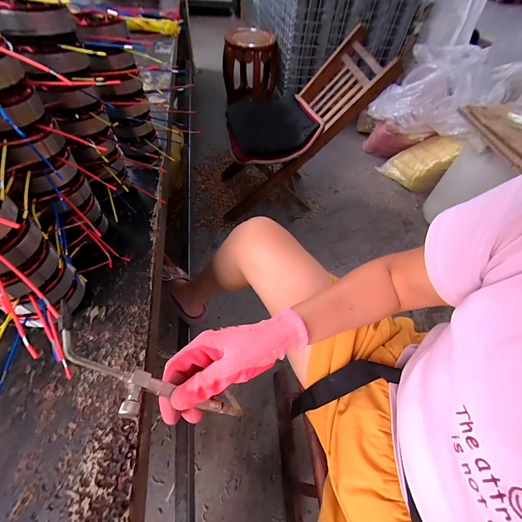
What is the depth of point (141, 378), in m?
0.211
